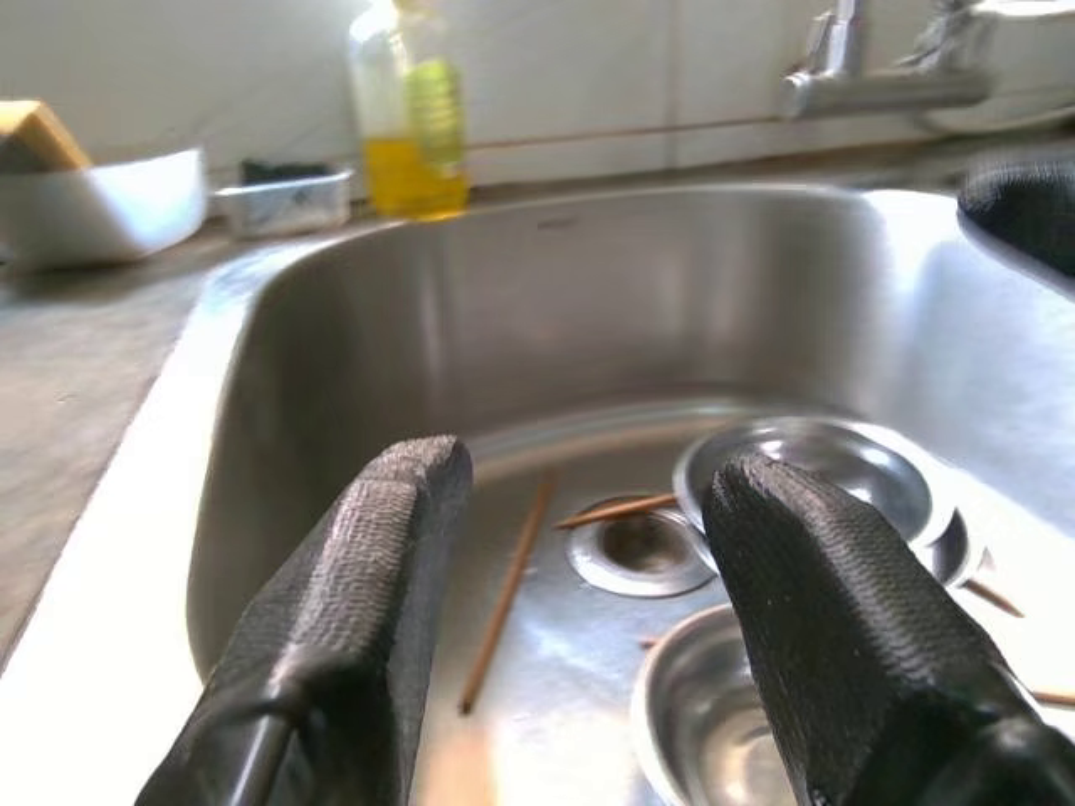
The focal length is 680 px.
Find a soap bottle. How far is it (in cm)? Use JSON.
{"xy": [405, 79], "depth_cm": 44.1}
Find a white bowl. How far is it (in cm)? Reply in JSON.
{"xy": [110, 214], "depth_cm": 37.9}
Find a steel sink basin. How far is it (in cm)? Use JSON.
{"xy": [580, 334], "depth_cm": 54.9}
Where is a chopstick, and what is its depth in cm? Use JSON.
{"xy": [543, 496], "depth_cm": 51.4}
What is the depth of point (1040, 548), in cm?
41.1
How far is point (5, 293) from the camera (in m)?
0.365
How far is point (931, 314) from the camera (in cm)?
46.6
